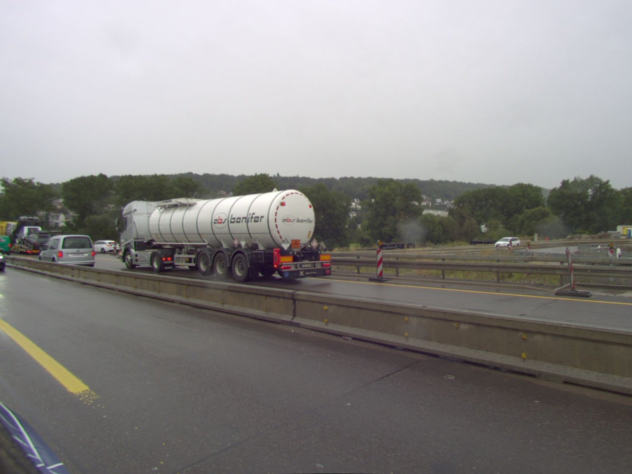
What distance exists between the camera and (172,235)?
1906 cm

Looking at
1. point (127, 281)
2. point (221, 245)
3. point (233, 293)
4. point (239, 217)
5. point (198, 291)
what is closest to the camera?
point (233, 293)

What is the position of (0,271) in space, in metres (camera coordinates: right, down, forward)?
(-16.67, 1.76, 21.76)

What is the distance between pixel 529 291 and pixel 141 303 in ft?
35.8

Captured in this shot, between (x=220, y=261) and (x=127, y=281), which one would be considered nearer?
(x=127, y=281)

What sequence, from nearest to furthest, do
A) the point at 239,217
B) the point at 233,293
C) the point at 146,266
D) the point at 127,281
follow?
the point at 233,293 < the point at 127,281 < the point at 239,217 < the point at 146,266

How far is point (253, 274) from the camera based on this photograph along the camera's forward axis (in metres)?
14.3

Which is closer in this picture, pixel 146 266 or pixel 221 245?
pixel 221 245

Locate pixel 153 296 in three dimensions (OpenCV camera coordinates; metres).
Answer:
(-4.28, 1.52, 10.63)

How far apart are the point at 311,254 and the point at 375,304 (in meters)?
3.25

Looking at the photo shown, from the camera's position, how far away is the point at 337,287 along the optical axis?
1274 cm

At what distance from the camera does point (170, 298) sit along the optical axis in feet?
32.1

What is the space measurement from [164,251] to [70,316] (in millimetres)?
14496

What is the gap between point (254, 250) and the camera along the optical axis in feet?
46.4

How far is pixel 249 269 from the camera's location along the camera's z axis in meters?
14.4

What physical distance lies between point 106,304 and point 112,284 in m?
3.15

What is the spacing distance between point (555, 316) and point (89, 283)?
15419 mm

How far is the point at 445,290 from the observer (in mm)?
11435

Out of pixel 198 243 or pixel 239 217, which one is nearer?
pixel 239 217

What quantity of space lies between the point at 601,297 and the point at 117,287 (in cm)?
1348

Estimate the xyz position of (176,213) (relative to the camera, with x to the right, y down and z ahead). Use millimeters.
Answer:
(-6519, -1085, 18803)

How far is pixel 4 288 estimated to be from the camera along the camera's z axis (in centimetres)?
1343

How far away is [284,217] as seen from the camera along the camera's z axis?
521 inches
